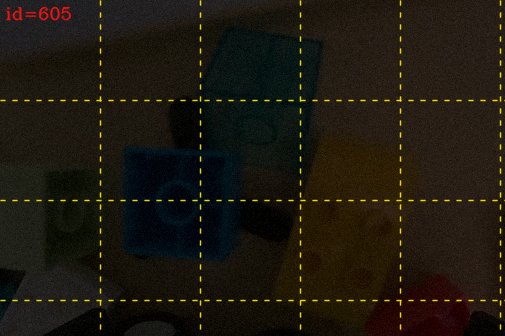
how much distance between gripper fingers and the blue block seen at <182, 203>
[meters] Right now, the blue block seen at <182, 203> is 0.049 m from the gripper tips.
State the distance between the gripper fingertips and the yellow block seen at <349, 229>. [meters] The yellow block seen at <349, 229> sits 0.035 m from the gripper's fingertips.
